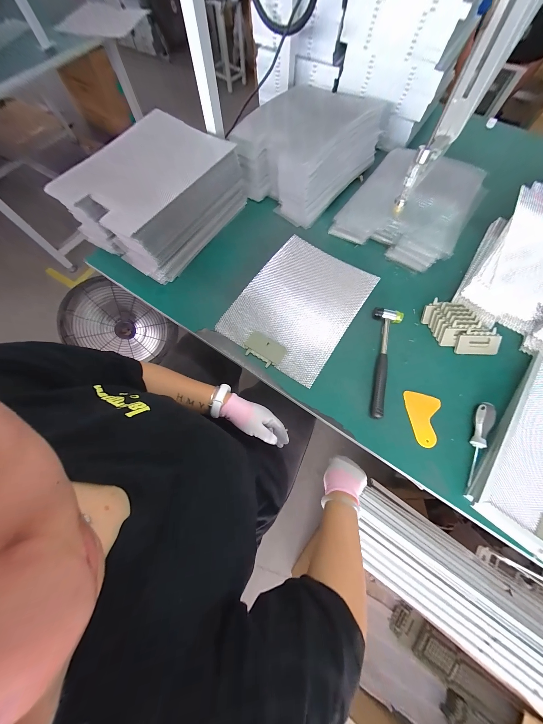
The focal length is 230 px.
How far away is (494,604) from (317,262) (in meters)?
0.828

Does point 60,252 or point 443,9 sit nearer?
point 443,9

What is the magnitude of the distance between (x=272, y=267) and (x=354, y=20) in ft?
2.019

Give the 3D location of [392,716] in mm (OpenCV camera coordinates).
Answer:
(312, 917, 593)

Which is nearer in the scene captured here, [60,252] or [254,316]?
[254,316]

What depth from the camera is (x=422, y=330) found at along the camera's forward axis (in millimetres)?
515

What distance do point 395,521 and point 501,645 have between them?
0.250 metres

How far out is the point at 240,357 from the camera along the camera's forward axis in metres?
0.504

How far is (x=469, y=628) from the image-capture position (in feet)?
1.501

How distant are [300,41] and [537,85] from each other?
2124 millimetres

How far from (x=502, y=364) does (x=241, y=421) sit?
0.556 m

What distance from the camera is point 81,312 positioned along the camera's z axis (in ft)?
3.148

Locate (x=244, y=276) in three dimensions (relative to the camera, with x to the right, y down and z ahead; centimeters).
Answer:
(-7.3, -23.6, 62.9)

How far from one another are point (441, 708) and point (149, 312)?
1599 mm

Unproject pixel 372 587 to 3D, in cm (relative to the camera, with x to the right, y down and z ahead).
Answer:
(31.2, 69.1, 70.3)

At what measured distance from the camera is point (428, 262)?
53.5 cm

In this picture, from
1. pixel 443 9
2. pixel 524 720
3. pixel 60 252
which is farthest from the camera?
pixel 60 252

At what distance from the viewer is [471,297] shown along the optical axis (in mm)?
505

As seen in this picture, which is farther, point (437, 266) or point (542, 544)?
point (437, 266)

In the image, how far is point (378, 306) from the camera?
526 millimetres

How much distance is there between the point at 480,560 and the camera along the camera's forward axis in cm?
52.4

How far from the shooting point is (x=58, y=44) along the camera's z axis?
0.985 m

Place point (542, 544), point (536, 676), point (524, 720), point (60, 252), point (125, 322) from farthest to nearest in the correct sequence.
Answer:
point (60, 252)
point (125, 322)
point (524, 720)
point (536, 676)
point (542, 544)
